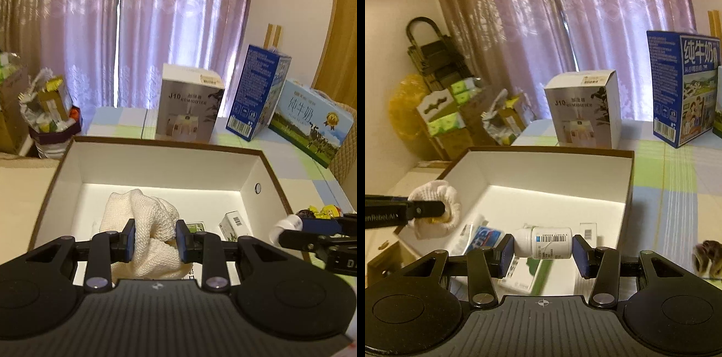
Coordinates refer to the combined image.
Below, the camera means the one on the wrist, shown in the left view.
Q1. Report the point-to-point distance between the storage box at pixel <163, 176> and the surface at <224, 235>. Report lengths in m.
A1. 0.158

Q2. Where along the depth axis is the surface at <215, 172>, counting from the camera? Report lengths in m.
A2. 0.388

Q3. Which is farther away in this picture, the surface at <176, 41> or the surface at <127, 132>?
A3. surface at <176, 41>

